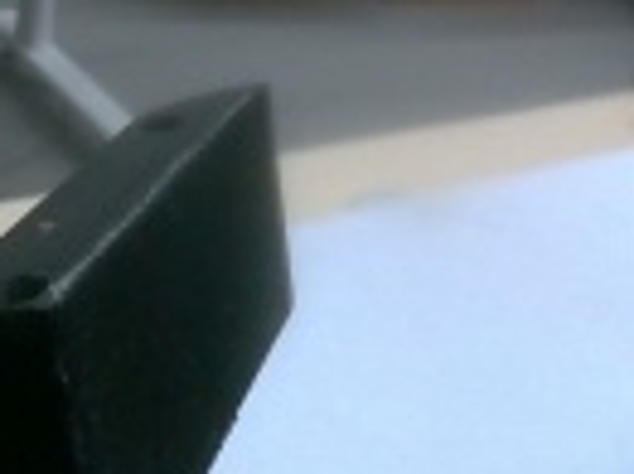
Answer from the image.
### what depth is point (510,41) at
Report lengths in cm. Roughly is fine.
260 centimeters

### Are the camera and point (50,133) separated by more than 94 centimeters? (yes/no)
yes

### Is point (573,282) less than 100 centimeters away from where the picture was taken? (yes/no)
yes

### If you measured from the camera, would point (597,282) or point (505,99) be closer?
point (597,282)

